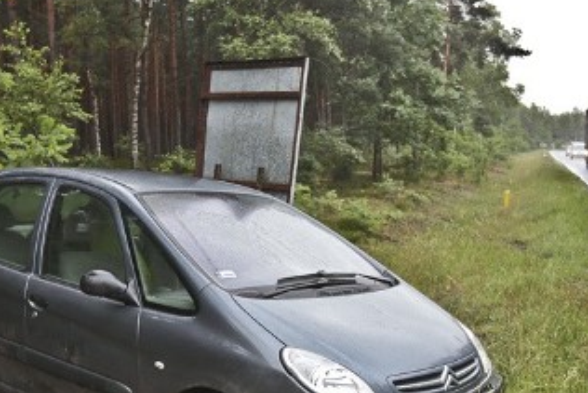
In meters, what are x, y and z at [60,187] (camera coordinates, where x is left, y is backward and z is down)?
(1.42, -4.24, -0.05)

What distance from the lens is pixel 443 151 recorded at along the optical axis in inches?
810

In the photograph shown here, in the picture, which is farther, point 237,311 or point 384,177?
point 384,177

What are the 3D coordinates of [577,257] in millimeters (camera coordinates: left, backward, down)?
(-3815, -8704, 822)

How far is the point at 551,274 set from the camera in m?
7.63

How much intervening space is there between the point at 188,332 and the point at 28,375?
1367mm

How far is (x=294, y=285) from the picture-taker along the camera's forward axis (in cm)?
350

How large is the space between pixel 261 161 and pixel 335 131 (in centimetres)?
877

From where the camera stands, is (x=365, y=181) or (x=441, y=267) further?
(x=365, y=181)

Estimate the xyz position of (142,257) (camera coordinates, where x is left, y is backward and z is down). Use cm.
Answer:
(80, -361, 33)

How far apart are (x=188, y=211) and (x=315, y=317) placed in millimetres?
1152

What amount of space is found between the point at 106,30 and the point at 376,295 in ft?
81.8

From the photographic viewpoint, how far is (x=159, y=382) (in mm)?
3249

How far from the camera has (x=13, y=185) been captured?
4.57m

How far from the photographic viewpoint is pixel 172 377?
3186 mm

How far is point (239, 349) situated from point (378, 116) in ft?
47.6

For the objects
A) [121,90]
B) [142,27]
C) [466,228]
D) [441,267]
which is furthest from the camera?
[121,90]

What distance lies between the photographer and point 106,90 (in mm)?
35311

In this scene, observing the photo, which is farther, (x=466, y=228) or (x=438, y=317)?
(x=466, y=228)

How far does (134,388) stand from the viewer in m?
3.36

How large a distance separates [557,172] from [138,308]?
3073 cm

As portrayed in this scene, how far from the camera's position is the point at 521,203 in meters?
17.8

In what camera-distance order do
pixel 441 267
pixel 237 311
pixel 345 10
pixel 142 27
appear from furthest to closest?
pixel 142 27 → pixel 345 10 → pixel 441 267 → pixel 237 311
